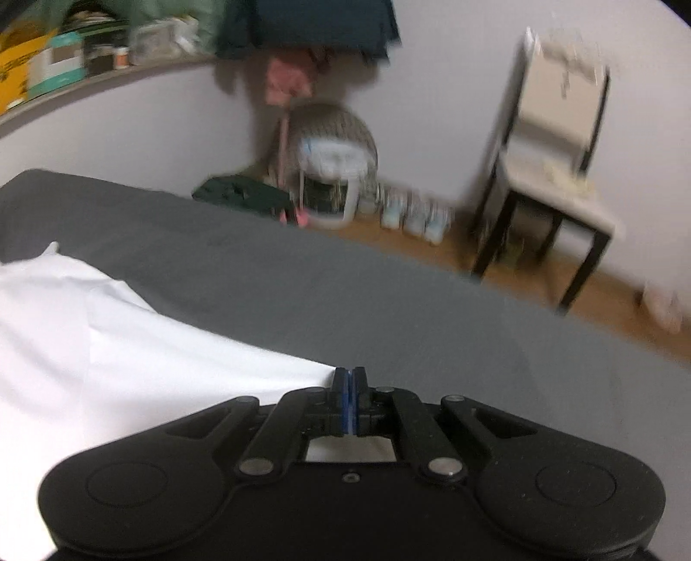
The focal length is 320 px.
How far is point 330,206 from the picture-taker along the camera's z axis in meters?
1.070

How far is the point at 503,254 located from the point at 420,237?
332 millimetres

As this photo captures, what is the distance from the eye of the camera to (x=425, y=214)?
3.816ft

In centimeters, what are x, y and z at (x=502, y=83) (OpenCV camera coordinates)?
(58.7, -83.5, 92.0)

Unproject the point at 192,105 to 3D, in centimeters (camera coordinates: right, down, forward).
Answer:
(-54.3, -67.6, 86.3)

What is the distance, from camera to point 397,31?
2.745 feet

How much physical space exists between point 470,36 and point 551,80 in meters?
0.344

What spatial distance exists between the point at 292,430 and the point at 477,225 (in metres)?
1.341

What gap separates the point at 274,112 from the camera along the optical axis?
1.219 metres

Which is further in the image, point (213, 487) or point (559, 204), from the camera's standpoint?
point (559, 204)

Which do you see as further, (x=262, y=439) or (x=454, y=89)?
(x=454, y=89)

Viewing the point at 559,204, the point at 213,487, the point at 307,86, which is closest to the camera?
the point at 213,487

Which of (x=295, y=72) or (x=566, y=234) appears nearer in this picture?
(x=295, y=72)

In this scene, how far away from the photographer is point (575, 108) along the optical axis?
806 mm

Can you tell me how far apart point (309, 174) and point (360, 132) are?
0.409m

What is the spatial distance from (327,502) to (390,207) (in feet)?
3.936

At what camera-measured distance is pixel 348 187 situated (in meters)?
1.032

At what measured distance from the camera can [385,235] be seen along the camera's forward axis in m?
1.149

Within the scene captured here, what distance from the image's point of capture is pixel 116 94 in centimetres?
55.9

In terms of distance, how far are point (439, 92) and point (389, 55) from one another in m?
0.256

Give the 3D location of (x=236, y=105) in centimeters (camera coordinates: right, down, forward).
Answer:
(-45.5, -79.0, 106.8)

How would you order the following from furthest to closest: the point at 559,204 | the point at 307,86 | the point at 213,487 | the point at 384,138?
1. the point at 384,138
2. the point at 307,86
3. the point at 559,204
4. the point at 213,487

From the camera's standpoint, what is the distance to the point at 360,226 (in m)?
1.164
